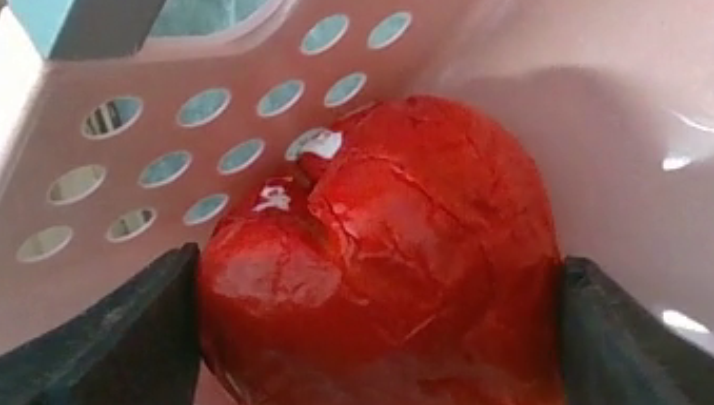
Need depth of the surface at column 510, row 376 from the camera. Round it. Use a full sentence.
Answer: The depth of the surface at column 510, row 376 is 13 cm.
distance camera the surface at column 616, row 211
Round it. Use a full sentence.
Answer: From where the picture was taken, the surface at column 616, row 211 is about 15 cm away.
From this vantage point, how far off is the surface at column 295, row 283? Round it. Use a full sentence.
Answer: In camera coordinates, the surface at column 295, row 283 has a depth of 13 cm.
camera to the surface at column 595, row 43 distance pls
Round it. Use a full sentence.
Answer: From the lens, the surface at column 595, row 43 is about 15 cm away.
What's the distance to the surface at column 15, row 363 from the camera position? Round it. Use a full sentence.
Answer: From the lens, the surface at column 15, row 363 is about 10 cm away.
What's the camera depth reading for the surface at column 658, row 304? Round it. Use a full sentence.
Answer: The surface at column 658, row 304 is at a depth of 15 cm.
